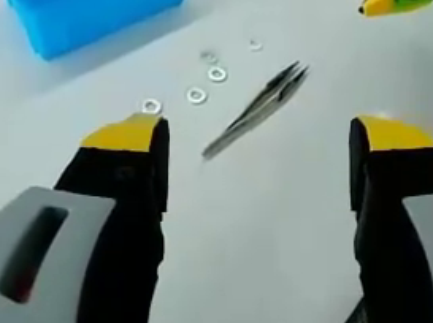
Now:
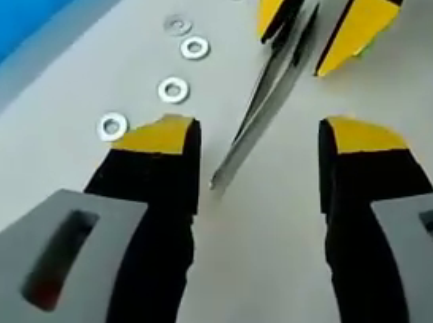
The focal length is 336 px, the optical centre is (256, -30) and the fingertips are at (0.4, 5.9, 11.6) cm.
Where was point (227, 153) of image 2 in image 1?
[218, 137]
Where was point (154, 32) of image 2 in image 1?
[192, 57]
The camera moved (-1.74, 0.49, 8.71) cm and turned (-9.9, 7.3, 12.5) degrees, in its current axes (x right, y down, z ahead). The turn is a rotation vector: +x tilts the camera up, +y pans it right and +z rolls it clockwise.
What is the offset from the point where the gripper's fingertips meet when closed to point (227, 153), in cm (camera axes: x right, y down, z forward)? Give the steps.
In image 1: (218, 137)
Lens distortion: too large to triangulate
Depth by eye ≈ 12.4 cm
Right of the camera ≈ -1.2 cm
Down from the camera ≈ 7.6 cm
From the fingertips = (right, down, depth) - fingertips = (-1.2, 7.6, 12.4) - (0.4, 5.9, 11.6) = (-1.6, 1.7, 0.8) cm
Between the fingers? maybe
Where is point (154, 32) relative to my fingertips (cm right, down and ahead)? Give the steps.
In image 1: (192, 57)
Lens distortion: too large to triangulate
Depth by eye ≈ 17.9 cm
Right of the camera ≈ -5.7 cm
Down from the camera ≈ 3.5 cm
From the fingertips = (right, down, depth) - fingertips = (-5.7, 3.5, 17.9) - (0.4, 5.9, 11.6) = (-6.1, -2.4, 6.3) cm
Between the fingers? no
